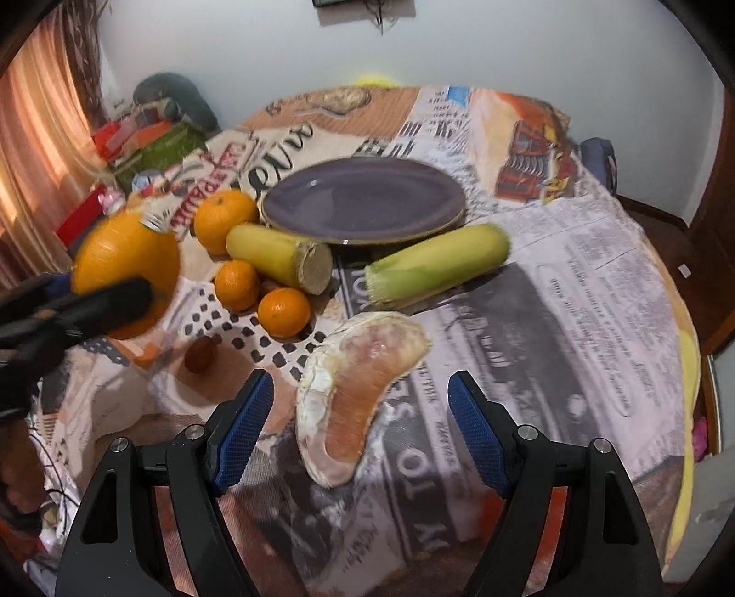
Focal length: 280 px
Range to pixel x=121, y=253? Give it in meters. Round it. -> About 0.08 m.
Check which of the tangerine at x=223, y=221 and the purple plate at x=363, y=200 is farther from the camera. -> The purple plate.
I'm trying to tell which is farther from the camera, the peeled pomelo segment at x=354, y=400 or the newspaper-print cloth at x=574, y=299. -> The newspaper-print cloth.
